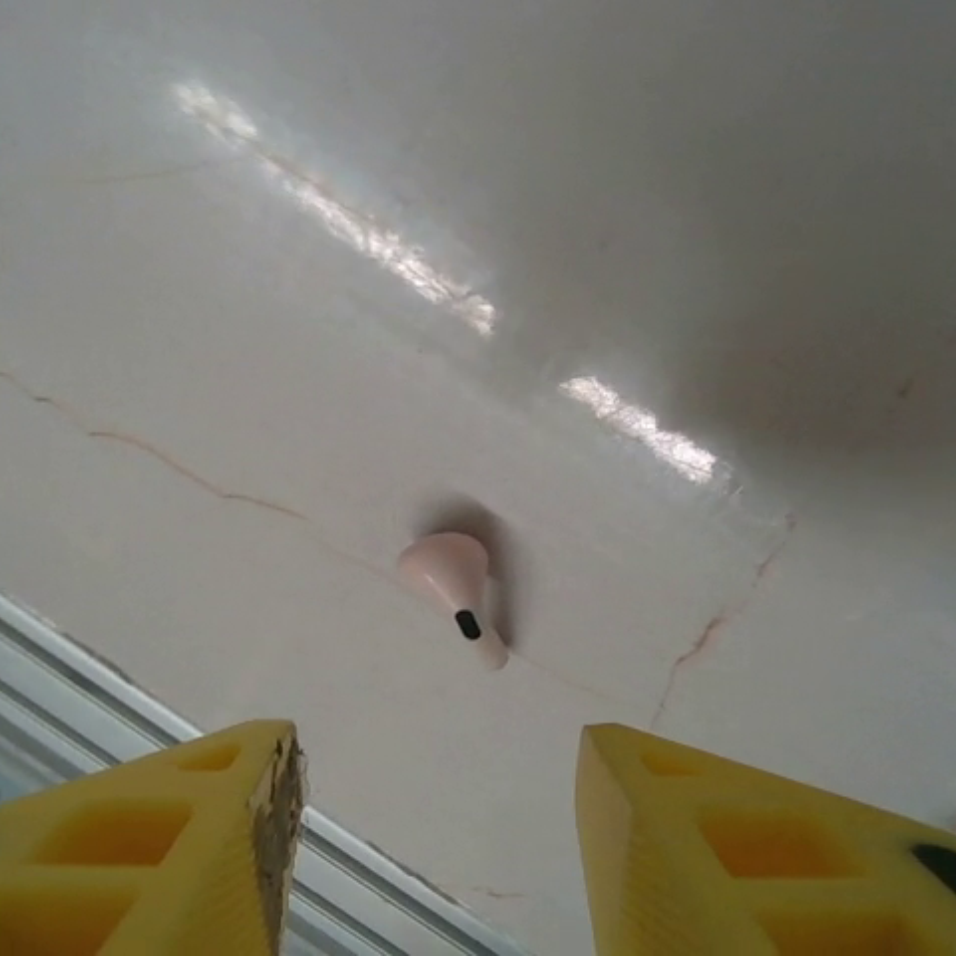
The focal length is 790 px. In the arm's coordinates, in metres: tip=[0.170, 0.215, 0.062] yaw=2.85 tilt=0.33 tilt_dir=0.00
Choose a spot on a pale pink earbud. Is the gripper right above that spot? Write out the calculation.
Pale pink earbud: at (443, 566)
Spot straight below the gripper: (530, 525)
Gap right in the picture ≈ -0.012 m
Gap up in the picture ≈ -0.006 m
Picture right, in the arm's axes = (cos(yaw), sin(yaw)) = (cos(2.85), sin(2.85)) = (-0.958, 0.287)
Picture up, in the arm's axes = (-sin(yaw), cos(yaw)) = (-0.287, -0.958)
Move = gap right × picture right + gap up × picture up = -0.012 × (-0.958, 0.287) + (-0.006) × (-0.287, -0.958) = (0.013, 0.002) m
New position = tip + move = (0.170, 0.215) + (0.013, 0.002) = (0.183, 0.217) m
Distance to move = √(0.013² + 0.002²) = 0.013 m
Lined up (within 0.02 m)? 0.013 < 0.02, so yes
